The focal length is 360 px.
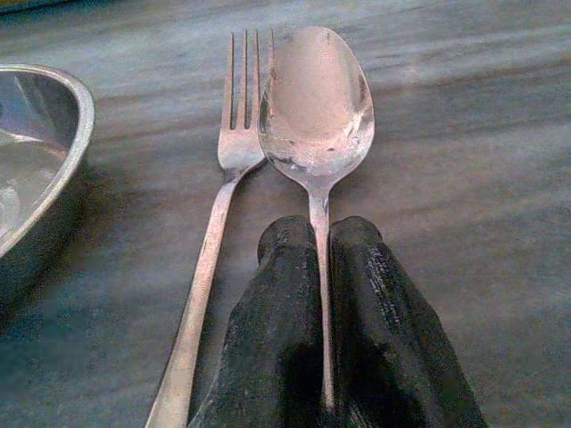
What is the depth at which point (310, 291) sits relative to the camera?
6.8cm

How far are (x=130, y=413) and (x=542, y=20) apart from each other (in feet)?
0.767

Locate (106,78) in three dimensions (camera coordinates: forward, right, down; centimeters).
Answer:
(18.9, -9.3, -7.0)

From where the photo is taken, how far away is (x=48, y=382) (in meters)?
0.088

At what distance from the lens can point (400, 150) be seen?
0.417 ft

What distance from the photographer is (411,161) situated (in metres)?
0.123

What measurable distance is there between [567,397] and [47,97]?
177 mm

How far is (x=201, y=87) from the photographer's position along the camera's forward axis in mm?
169

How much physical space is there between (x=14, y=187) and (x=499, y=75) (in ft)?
0.641

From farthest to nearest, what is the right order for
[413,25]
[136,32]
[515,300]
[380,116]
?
[136,32] > [413,25] > [380,116] > [515,300]

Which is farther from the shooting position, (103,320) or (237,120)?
(237,120)

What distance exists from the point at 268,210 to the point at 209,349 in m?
0.045

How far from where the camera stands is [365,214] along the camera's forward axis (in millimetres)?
110

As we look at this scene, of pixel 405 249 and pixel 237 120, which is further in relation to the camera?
pixel 237 120

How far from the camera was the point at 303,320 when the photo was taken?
0.062 m

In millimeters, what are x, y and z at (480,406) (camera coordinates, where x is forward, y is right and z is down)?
(74, 41, 40)

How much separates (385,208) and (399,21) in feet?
0.444

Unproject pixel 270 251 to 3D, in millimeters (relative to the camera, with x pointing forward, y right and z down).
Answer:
(84, -3, 10)

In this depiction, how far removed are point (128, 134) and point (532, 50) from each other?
0.182 meters

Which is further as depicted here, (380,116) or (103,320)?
(380,116)

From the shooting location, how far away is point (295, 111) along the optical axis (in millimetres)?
124

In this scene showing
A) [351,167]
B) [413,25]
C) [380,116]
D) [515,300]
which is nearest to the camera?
[515,300]

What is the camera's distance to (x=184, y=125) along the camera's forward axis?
0.151 metres
